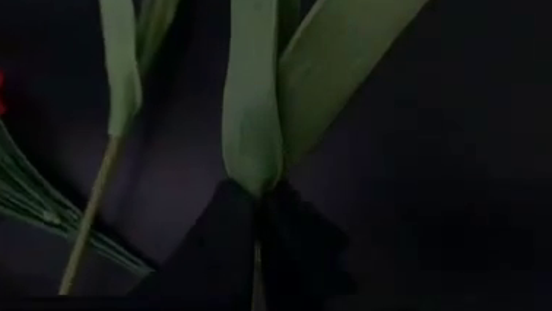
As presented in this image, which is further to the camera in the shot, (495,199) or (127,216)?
(127,216)

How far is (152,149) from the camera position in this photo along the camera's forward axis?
0.24 meters

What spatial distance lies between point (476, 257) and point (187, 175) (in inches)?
5.14

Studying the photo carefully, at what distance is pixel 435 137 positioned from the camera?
0.20 meters

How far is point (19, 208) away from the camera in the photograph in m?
0.26

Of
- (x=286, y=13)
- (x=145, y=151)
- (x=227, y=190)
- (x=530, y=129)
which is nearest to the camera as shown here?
(x=227, y=190)

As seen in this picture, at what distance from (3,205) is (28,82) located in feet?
0.25

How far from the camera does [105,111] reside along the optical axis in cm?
25.3

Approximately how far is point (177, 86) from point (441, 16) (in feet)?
0.42

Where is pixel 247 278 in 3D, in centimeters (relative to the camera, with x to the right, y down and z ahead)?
(-0.4, 1.7, 6.6)

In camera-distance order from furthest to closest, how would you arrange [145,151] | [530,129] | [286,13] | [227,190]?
[145,151]
[530,129]
[286,13]
[227,190]

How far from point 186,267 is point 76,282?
0.21 meters

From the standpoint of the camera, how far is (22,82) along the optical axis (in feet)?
0.89

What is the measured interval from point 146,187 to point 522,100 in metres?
0.17

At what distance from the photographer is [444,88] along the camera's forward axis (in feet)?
0.67

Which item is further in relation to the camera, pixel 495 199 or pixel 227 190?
pixel 495 199

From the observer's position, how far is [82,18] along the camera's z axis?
0.854ft

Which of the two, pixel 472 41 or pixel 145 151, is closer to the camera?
pixel 472 41

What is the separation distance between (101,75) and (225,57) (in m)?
0.08

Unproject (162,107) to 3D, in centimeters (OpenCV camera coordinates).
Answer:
(-5.9, -2.5, 24.1)

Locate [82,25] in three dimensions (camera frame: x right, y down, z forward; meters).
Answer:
(-0.113, -0.076, 0.260)

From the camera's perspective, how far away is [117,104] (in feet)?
0.73

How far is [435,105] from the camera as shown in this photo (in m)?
0.21
